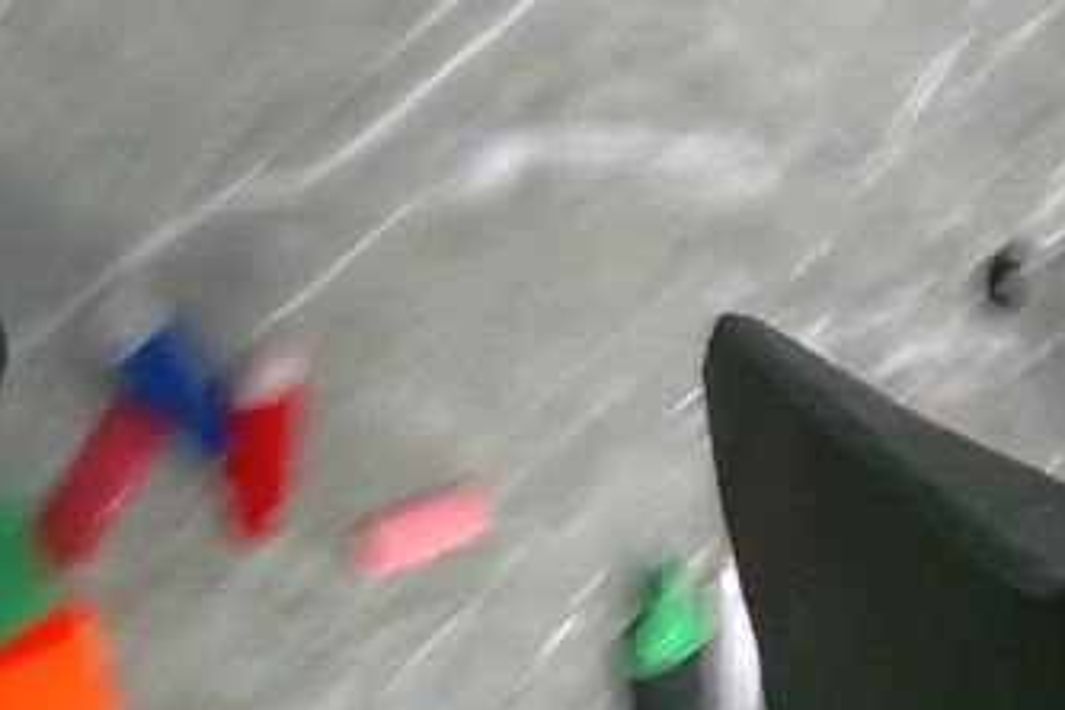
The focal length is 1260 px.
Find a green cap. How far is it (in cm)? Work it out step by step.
Location: (673, 628)
Edge pixels: (631, 638), (698, 601)
Span in pixels = √((698 - 631)² + (638 - 601)²) = 77 px
Physical span ≈ 2.1 cm
Distance from the camera = focal length · physical span / span in pixels = 1260 · 2.1 / 77 = 34.4 cm
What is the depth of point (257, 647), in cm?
27.2
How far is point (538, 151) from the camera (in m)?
0.28
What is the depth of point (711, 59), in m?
0.30
